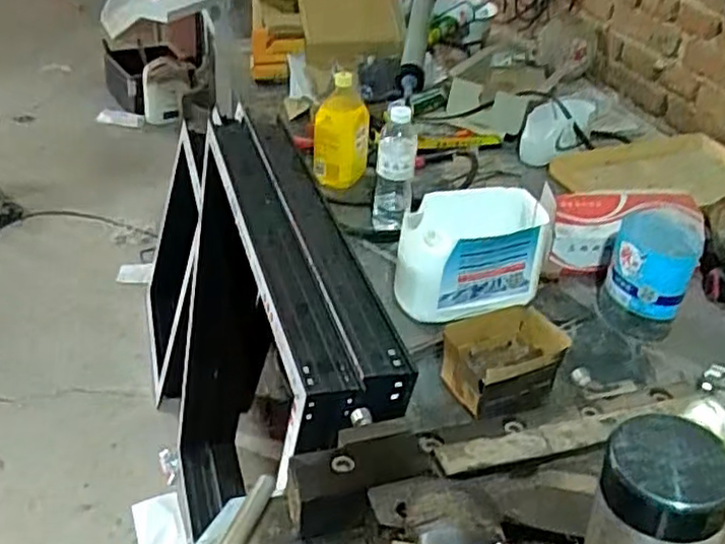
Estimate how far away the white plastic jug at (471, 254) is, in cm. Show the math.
Endpoints: (398, 244), (548, 244)
Real size ≈ 21.4 cm
Size in the image = 548 − 398 = 150 px
Focal length ≈ 720 px
Depth = focal length × real size / size in the image = 720 × 21.4 / 150 = 102.7 cm
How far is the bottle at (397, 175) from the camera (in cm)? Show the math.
Endpoints: (401, 104), (389, 231)
Real size ≈ 20.5 cm
Size in the image = √((401 − 389)² + (231 − 104)²) = 128 px
Depth = focal length × real size / size in the image = 720 × 20.5 / 128 = 115.3 cm
